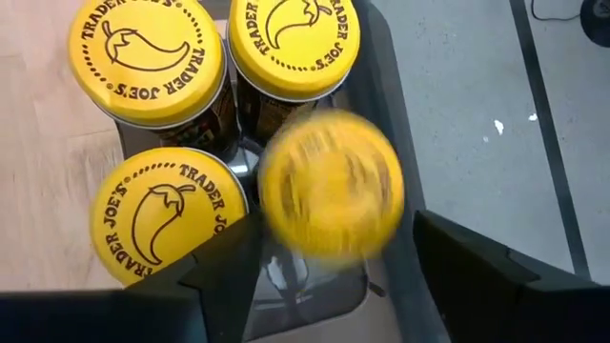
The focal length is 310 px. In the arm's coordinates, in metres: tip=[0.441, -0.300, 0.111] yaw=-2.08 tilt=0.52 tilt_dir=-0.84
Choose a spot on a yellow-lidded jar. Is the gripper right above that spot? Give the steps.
Yellow-lidded jar: at (331, 187)
Spot straight below the gripper: (336, 225)
Error right in the image ≈ -0.005 m
Error up in the image ≈ 0.012 m
Image right, in the arm's axes = (cos(yaw), sin(yaw)) = (cos(-2.08), sin(-2.08)) = (-0.487, -0.873)
Image up, in the arm's axes = (-sin(yaw), cos(yaw)) = (0.873, -0.487)
Move = error right * image right + error up * image up = -0.005 * (-0.487, -0.873) + 0.012 * (0.873, -0.487) = (0.013, -0.001) m
Target = tip + move = (0.441, -0.300) + (0.013, -0.001) = (0.454, -0.301) m
Distance to move = sqrt(0.013^2 + (-0.001)^2) = 0.013 m
Lined up (within 0.02 m)? 0.013 < 0.02, so yes
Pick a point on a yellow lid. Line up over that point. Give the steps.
Yellow lid: at (170, 200)
Spot straight below the gripper: (336, 225)
Error right in the image ≈ -0.054 m
Error up in the image ≈ 0.008 m
Image right, in the arm's axes = (cos(yaw), sin(yaw)) = (cos(-2.08), sin(-2.08)) = (-0.487, -0.873)
Image up, in the arm's axes = (-sin(yaw), cos(yaw)) = (0.873, -0.487)
Move = error right * image right + error up * image up = -0.054 * (-0.487, -0.873) + 0.008 * (0.873, -0.487) = (0.033, 0.043) m
Target = tip + move = (0.441, -0.300) + (0.033, 0.043) = (0.474, -0.257) m
Distance to move = sqrt(0.033^2 + 0.043^2) = 0.054 m
Already lined up (within 0.02 m)? 0.054 >= 0.02, so no
